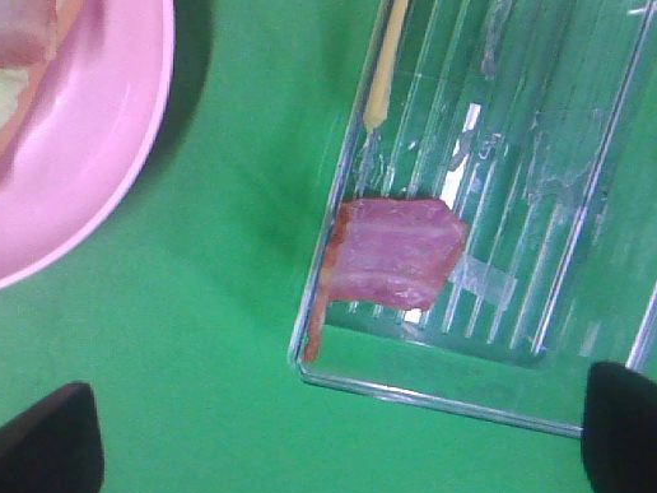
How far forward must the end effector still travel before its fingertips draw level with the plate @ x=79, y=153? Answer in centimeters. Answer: 14.4 cm
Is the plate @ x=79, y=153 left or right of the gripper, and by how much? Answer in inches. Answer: 3.7 in to the left
